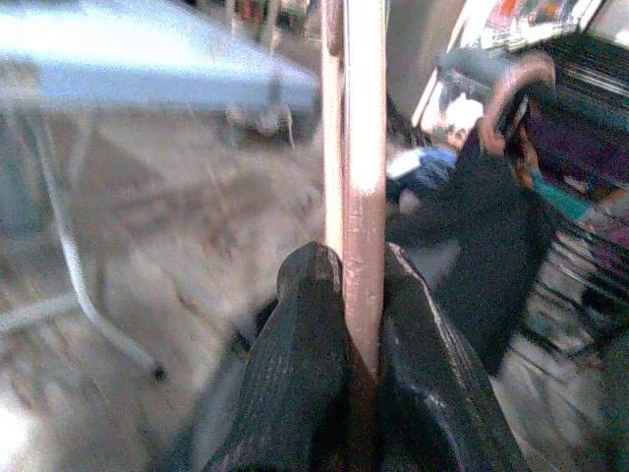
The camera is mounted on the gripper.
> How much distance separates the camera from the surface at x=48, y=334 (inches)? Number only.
34.1
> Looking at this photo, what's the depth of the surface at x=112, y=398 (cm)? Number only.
82.2
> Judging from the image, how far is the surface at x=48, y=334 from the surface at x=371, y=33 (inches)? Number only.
40.3
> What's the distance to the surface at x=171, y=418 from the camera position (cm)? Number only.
83.4
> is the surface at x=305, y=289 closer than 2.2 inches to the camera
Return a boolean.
False
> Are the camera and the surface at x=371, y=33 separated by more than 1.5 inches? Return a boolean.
True
